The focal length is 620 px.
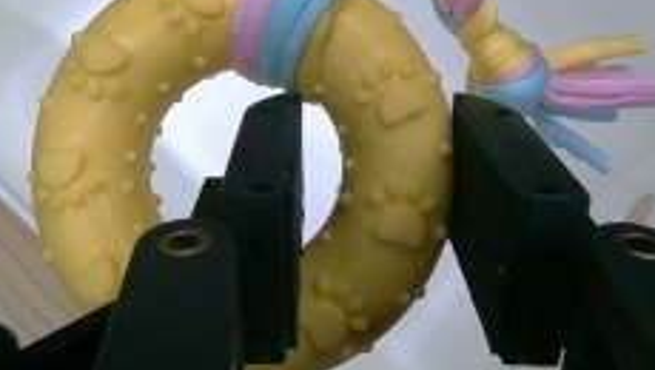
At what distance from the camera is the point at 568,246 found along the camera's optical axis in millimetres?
75

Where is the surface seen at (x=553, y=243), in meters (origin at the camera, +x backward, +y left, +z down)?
(-0.075, -0.027, 0.007)

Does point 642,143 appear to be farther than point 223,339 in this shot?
Yes

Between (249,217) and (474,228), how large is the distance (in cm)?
3.3

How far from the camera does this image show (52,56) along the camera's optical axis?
29.6 cm

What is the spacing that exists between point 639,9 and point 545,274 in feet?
0.547

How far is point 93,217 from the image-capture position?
95 mm

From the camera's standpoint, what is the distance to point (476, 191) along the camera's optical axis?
3.43 inches

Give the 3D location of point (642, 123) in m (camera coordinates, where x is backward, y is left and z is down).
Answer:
(-0.229, -0.117, -0.023)

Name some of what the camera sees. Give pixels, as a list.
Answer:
- yellow ring toy (149, 132)

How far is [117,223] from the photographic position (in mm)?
97

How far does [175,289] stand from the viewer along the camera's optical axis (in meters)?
0.064

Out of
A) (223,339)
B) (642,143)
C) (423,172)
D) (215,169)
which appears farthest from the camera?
(215,169)

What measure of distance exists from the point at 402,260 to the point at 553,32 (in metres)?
0.177

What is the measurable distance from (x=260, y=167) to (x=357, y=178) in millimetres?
21

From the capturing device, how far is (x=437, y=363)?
27.9cm

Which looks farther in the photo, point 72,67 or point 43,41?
point 43,41

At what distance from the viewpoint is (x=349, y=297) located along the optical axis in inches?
3.72
